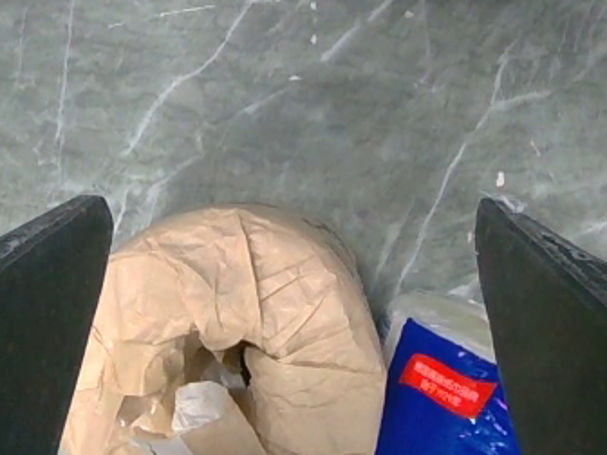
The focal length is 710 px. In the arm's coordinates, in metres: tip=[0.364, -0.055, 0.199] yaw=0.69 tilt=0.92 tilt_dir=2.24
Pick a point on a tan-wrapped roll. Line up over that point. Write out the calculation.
Tan-wrapped roll: at (253, 280)
Going straight down, the gripper lands at: (316, 187)
Offset right in the image ≈ -0.020 m
Offset up in the image ≈ -0.024 m
Image right, in the arm's axes = (cos(yaw), sin(yaw)) = (cos(0.69), sin(0.69)) = (0.771, 0.637)
Image up, in the arm's axes = (-sin(yaw), cos(yaw)) = (-0.637, 0.771)
Move = offset right · image right + offset up · image up = -0.020 · (0.771, 0.637) + (-0.024) · (-0.637, 0.771) = (0.000, -0.031) m
New position = tip + move = (0.364, -0.055) + (0.000, -0.031) = (0.364, -0.086) m
Length of the move = √(0.000² + (-0.031)²) = 0.031 m
Lined up already (within 0.02 m)? 0.031 ≥ 0.02, so no
